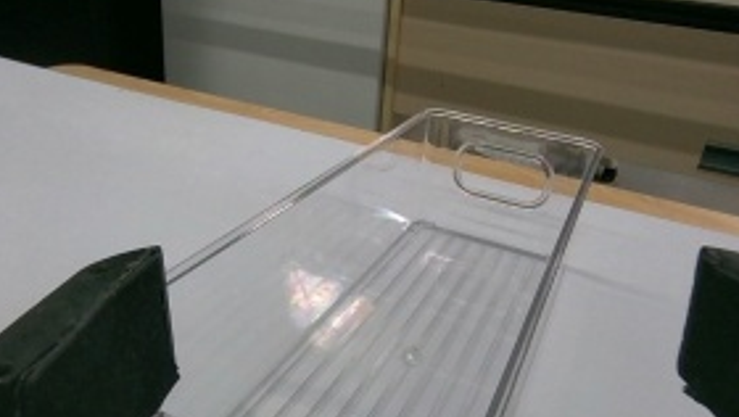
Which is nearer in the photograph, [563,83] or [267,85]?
[563,83]

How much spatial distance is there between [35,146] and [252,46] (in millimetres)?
1366

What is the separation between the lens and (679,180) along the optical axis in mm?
1361

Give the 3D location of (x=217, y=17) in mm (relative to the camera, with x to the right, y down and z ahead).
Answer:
(-453, -571, 1738)

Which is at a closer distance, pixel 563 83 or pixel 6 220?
pixel 6 220

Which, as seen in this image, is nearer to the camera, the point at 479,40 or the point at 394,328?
the point at 394,328

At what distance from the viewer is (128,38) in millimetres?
1551

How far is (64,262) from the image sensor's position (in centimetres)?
29.3

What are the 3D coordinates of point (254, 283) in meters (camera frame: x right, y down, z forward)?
(-0.042, 0.028, 0.212)

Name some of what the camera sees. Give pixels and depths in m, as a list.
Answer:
- wooden desk [661, 38]: 1.266 m
- tray [410, 302]: 0.282 m

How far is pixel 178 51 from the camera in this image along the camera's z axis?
1.85 meters

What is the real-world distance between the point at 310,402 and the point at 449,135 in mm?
172

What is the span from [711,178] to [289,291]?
1375 millimetres

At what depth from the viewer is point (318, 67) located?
65.07 inches

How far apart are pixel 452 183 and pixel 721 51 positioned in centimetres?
117.3

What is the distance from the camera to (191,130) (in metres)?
0.49

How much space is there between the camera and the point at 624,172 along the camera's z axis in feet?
4.64

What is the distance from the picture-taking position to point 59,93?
54.7cm
